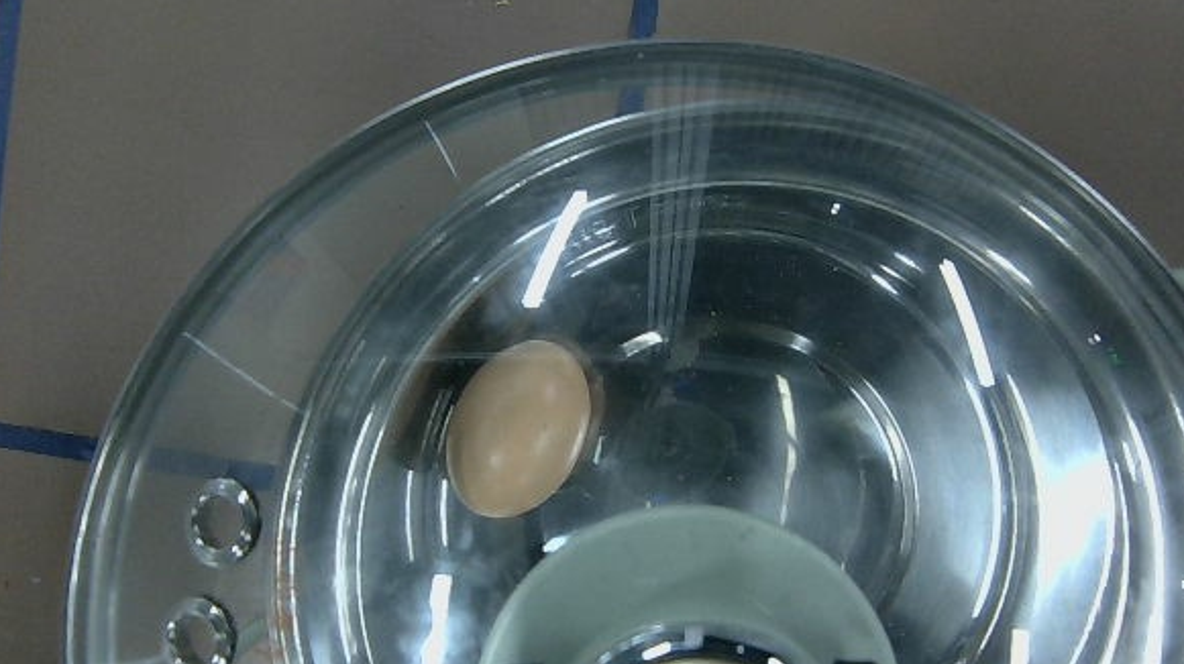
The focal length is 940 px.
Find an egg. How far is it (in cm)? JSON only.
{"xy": [522, 414], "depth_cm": 27.5}
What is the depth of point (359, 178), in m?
0.204
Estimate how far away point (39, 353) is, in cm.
36.4
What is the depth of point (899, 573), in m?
0.292
